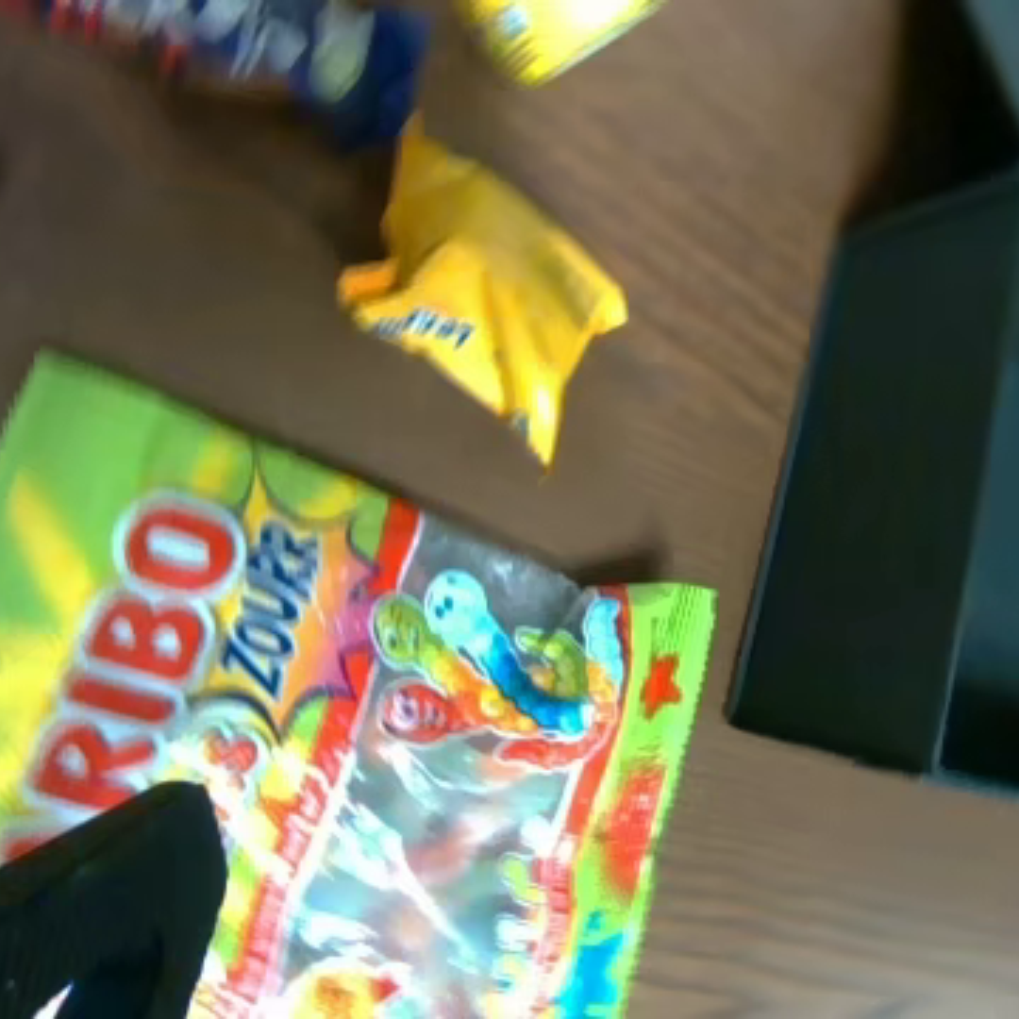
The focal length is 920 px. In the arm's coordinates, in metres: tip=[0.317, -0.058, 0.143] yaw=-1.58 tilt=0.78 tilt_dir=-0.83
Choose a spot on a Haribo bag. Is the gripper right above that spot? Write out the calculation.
Haribo bag: at (210, 621)
Going straight down, the gripper lands at: (280, 685)
Offset right in the picture ≈ -0.013 m
Offset up in the picture ≈ 0.014 m
Picture right, in the arm's axes = (cos(yaw), sin(yaw)) = (cos(-1.58), sin(-1.58)) = (-0.009, -1.000)
Picture up, in the arm's axes = (-sin(yaw), cos(yaw)) = (1.000, -0.009)
Move = offset right * picture right + offset up * picture up = -0.013 * (-0.009, -1.000) + 0.014 * (1.000, -0.009) = (0.014, 0.013) m
Target = tip + move = (0.317, -0.058) + (0.014, 0.013) = (0.331, -0.045) m
Length of the move = sqrt(0.014^2 + 0.013^2) = 0.019 m
Lined up (within 0.02 m)? 0.019 < 0.02, so yes
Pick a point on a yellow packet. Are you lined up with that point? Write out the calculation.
Yellow packet: at (488, 295)
Going straight down, the gripper lands at: (280, 685)
Offset right in the picture ≈ 0.044 m
Offset up in the picture ≈ 0.091 m
Picture right, in the arm's axes = (cos(yaw), sin(yaw)) = (cos(-1.58), sin(-1.58)) = (-0.009, -1.000)
Picture up, in the arm's axes = (-sin(yaw), cos(yaw)) = (1.000, -0.009)
Move = offset right * picture right + offset up * picture up = 0.044 * (-0.009, -1.000) + 0.091 * (1.000, -0.009) = (0.091, -0.045) m
Target = tip + move = (0.317, -0.058) + (0.091, -0.045) = (0.408, -0.103) m
Length of the move = sqrt(0.091^2 + (-0.045)^2) = 0.102 m
Lined up (within 0.02 m)? 0.102 >= 0.02, so no
